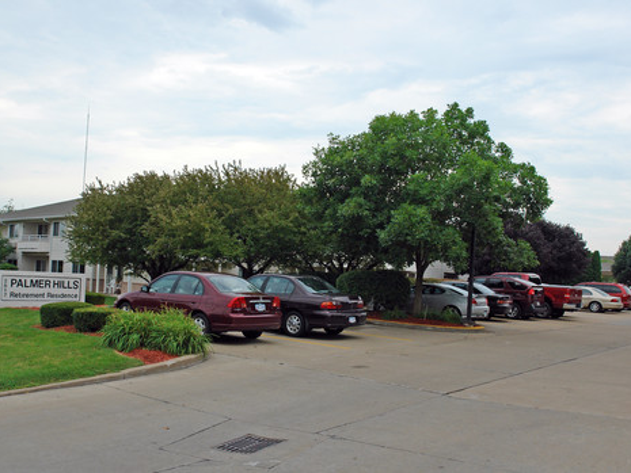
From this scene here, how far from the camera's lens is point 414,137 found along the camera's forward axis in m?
18.7

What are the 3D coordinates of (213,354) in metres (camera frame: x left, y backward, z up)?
(1.93, -11.31, -2.23)

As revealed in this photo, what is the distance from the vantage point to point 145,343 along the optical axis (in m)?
10.8

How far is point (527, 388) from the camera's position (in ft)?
29.9

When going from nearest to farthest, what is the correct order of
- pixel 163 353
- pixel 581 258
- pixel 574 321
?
1. pixel 163 353
2. pixel 574 321
3. pixel 581 258

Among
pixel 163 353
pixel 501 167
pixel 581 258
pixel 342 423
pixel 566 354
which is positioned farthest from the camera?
pixel 581 258

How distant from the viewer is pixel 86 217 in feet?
86.6

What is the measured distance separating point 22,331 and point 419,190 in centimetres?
1108

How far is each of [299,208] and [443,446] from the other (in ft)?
52.3

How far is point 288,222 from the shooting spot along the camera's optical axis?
2324 cm

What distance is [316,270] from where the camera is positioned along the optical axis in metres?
26.9

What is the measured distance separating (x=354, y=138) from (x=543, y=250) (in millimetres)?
32505

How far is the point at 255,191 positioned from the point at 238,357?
14717 mm

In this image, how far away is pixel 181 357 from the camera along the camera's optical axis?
1017 cm

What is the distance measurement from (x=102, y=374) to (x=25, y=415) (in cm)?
206

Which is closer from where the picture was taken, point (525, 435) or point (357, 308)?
point (525, 435)

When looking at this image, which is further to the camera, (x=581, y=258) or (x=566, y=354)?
(x=581, y=258)

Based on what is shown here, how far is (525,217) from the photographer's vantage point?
65.2 feet

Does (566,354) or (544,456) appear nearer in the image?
(544,456)

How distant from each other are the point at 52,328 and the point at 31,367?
4.89 m

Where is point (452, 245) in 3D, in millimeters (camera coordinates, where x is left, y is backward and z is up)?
(-4060, -18122, -282)

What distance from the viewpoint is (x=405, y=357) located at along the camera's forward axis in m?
12.2

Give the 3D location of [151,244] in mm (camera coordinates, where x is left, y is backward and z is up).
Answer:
(6994, -25300, -346)
